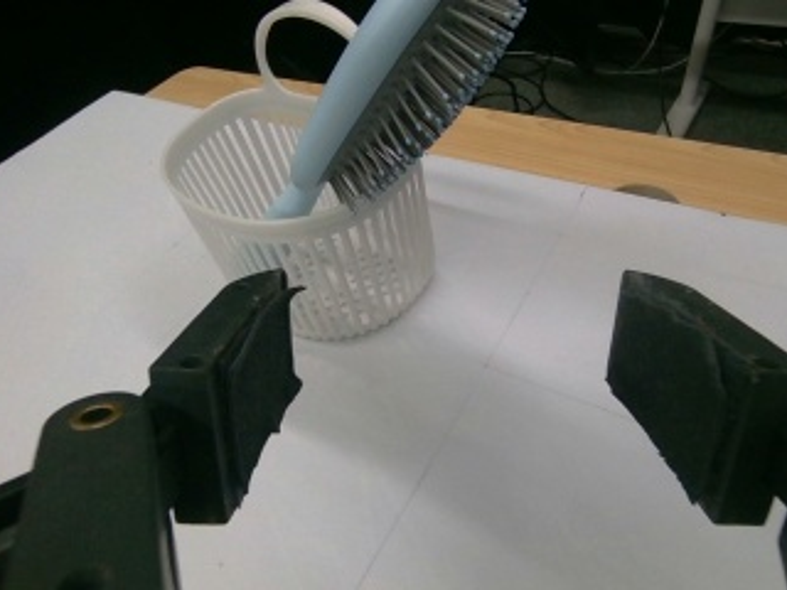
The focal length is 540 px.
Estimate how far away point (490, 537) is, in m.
0.214
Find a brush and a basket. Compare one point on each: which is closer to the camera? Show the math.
Brush: at (419, 57), depth: about 16.7 cm
Basket: at (355, 254), depth: about 24.3 cm
Comparison: 16.7 < 24.3
Closer to the camera: brush
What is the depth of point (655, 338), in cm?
9.1
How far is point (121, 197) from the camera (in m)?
0.426
